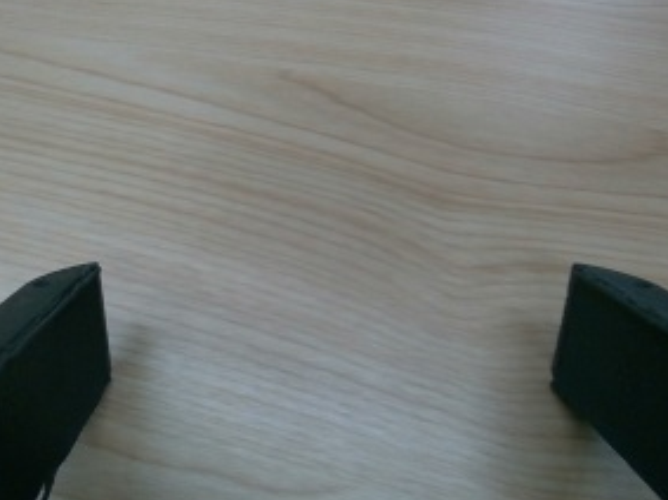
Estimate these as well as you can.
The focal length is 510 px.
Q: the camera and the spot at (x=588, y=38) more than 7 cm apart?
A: yes
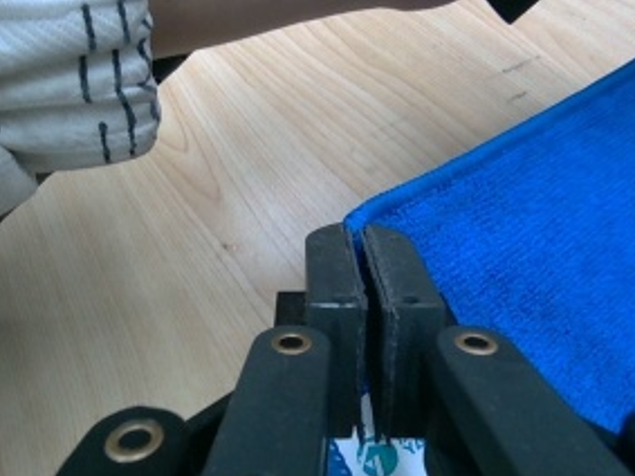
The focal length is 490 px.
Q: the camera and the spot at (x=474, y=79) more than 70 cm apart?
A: no
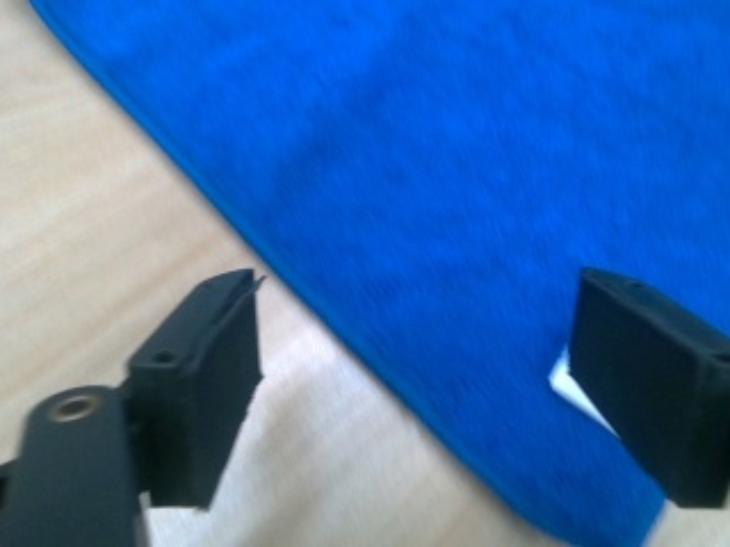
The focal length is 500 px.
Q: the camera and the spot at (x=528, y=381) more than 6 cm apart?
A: yes
